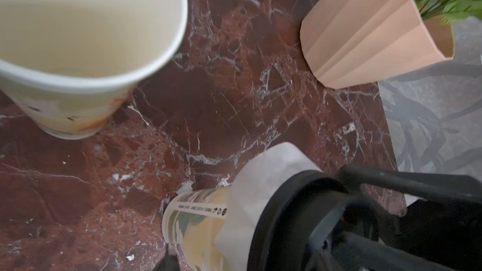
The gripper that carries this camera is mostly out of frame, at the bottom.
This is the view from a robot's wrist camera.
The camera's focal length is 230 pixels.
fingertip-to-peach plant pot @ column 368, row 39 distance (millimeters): 348
